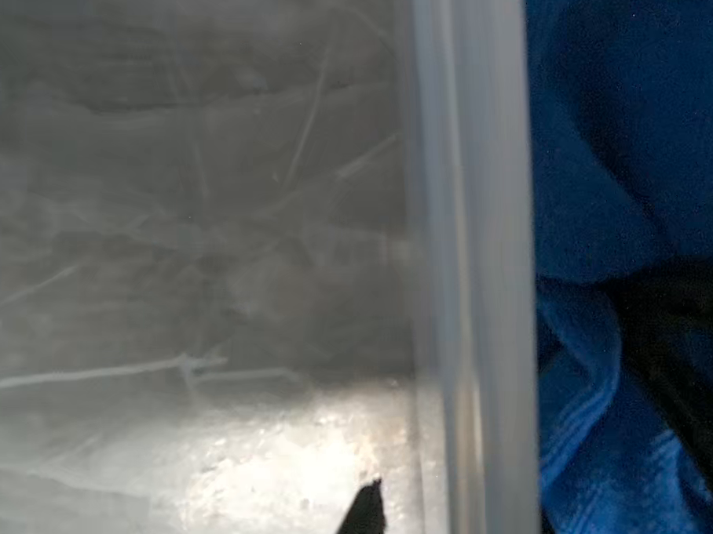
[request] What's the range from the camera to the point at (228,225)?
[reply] 11.7 centimetres
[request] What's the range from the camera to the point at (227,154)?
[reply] 11.4 centimetres
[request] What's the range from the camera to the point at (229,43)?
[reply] 10.9 centimetres
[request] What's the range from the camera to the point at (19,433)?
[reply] 12.4 centimetres
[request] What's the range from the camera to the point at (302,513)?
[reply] 13.3 centimetres
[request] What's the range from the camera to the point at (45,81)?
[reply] 10.9 centimetres
